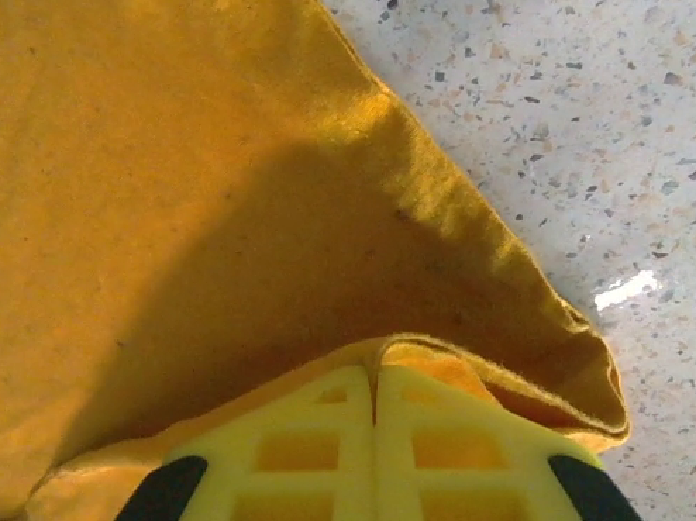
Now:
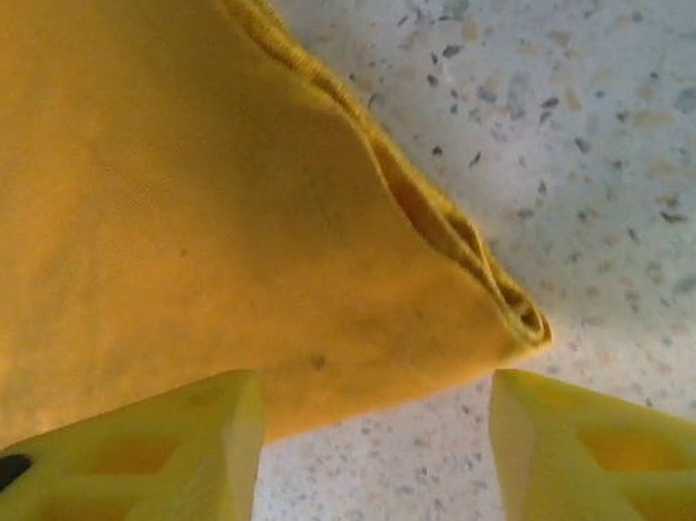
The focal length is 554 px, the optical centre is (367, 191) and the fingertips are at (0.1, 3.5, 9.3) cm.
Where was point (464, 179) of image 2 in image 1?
[535, 234]
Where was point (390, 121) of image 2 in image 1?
[492, 198]
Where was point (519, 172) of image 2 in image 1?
[569, 230]
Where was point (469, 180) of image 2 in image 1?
[538, 235]
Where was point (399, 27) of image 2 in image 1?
[504, 143]
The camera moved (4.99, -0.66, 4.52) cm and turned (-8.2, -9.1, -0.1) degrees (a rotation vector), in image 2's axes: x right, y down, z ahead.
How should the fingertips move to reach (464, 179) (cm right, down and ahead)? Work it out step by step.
Same point in image 1: (535, 234)
Lens distortion: small
Without the rotation = (535, 234) rotated by (8.2, 9.1, 0.1) degrees = (637, 155)
Shift in x = 637 - 464 = 173 px
Pixels from centre = 637 - 367 = 270 px
Depth = (focal length * move right - pixels from centre * move ahead) / shift = (554 * 4.99 - 270 * 4.52) / 173 = (2764.46 - 1220.4) / 173 = 1544.06 / 173 = 8.9 cm
Right of the camera = (x - centre x) * depth / focal length = (464 - 367) * 8.9 / 554 = 1.6 cm
Down from the camera = (y - centre y) * depth / focal length = (179 - 191) * 8.9 / 554 = -0.2 cm
Offset = (right, down, depth) - fingertips = (1.6, -0.2, 8.9) - (0.1, 3.5, 9.3) = (1.5, -3.7, -0.4) cm
If I closed now, would that point be between the fingertips? no
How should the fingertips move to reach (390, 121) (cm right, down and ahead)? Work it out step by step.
Same point in image 1: (492, 198)
Lens distortion: small
Without the rotation = (492, 198) rotated by (8.2, 9.1, 0.1) degrees = (591, 117)
Shift in x = 591 - 390 = 201 px
Pixels from centre = 591 - 367 = 224 px
Depth = (focal length * move right - pixels from centre * move ahead) / shift = (554 * 4.99 - 224 * 4.52) / 201 = (2764.46 - 1012.48) / 201 = 1751.98 / 201 = 8.7 cm
Right of the camera = (x - centre x) * depth / focal length = (390 - 367) * 8.7 / 554 = 0.4 cm
Down from the camera = (y - centre y) * depth / focal length = (121 - 191) * 8.7 / 554 = -1.1 cm
Offset = (right, down, depth) - fingertips = (0.4, -1.1, 8.7) - (0.1, 3.5, 9.3) = (0.3, -4.6, -0.6) cm
If I closed now, would that point be between the fingertips? no
